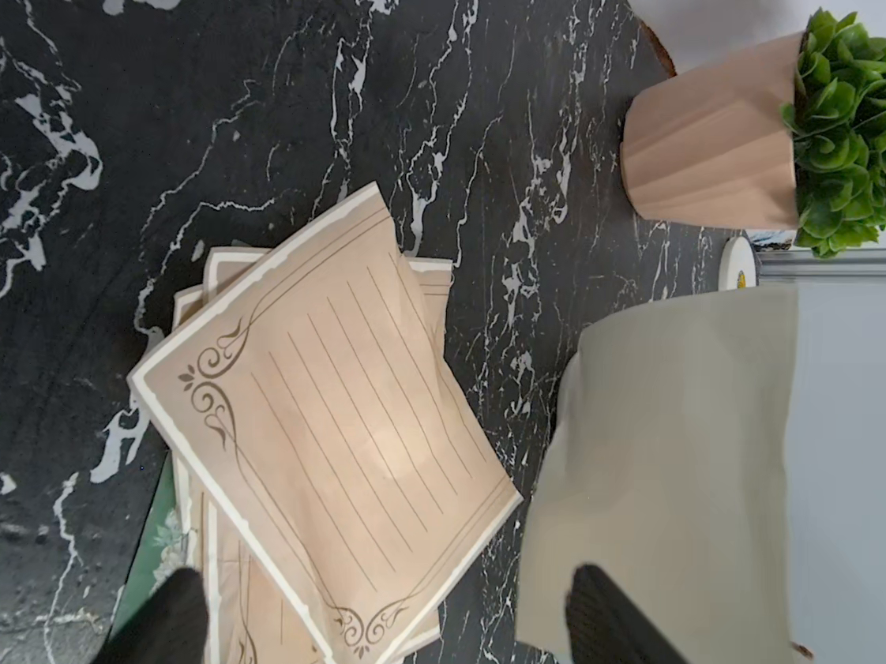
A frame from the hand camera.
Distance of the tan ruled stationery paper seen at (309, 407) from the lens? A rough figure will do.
I'd estimate 0.21m.
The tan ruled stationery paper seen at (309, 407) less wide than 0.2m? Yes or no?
Yes
